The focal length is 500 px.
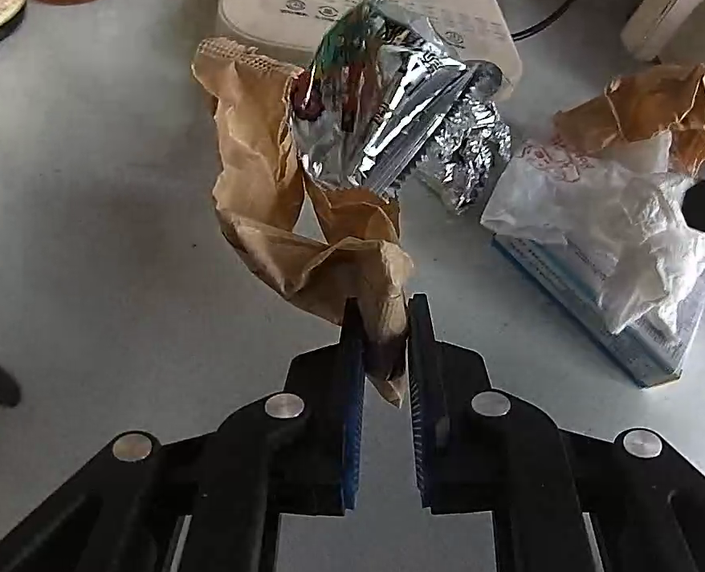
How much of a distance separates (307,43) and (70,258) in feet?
0.47

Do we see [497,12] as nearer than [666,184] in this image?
No

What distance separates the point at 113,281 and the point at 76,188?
0.05 m

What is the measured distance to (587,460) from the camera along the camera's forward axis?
73mm

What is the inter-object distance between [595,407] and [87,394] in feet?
0.64

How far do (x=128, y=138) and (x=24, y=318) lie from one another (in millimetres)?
94

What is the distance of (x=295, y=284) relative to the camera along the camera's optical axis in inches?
4.75

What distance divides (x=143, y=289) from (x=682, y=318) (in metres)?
0.23

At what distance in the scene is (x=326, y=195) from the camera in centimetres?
13.6

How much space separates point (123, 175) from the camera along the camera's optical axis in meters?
0.19

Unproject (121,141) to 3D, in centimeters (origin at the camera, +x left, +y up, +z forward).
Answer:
(10.5, 6.0, 19.7)

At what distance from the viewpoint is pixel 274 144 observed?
133mm

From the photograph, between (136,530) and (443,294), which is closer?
(136,530)

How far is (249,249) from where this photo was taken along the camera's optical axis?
119 millimetres

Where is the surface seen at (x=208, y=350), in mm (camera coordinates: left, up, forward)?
(50, -24, 168)

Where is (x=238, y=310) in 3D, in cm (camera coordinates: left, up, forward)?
(4.1, -1.0, 17.8)

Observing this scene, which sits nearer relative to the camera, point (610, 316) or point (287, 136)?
point (287, 136)

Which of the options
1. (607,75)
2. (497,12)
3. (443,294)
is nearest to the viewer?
(443,294)

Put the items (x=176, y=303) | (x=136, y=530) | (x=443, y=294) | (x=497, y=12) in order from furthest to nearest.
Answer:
(x=497, y=12) → (x=443, y=294) → (x=176, y=303) → (x=136, y=530)

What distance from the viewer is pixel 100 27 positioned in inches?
8.94

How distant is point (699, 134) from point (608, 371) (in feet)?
0.41

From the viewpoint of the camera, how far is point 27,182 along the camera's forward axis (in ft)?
0.58

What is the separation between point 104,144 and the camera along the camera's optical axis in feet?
0.64
